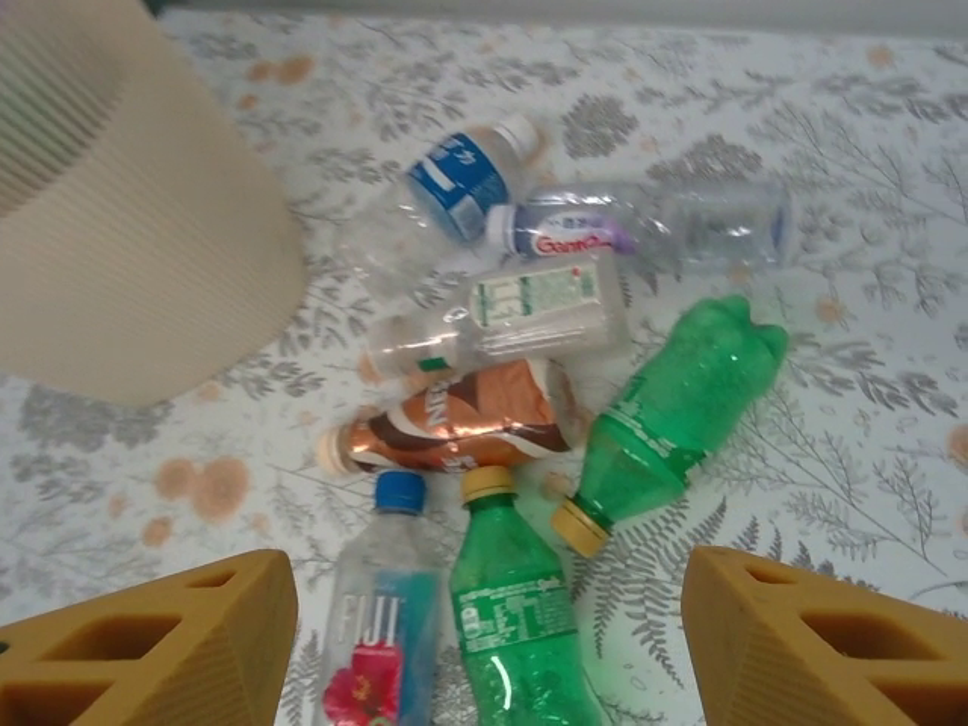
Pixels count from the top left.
If a perception system reported the green bottle at (673, 415)'s side relative to the gripper in the camera view with left and right swapped by a bug, which side would it report, right or left?
Left
In image coordinates where y increases downward, which object has the bigger y value: the yellow cap at (586, 537) or the green bottle at (673, 415)?
The yellow cap
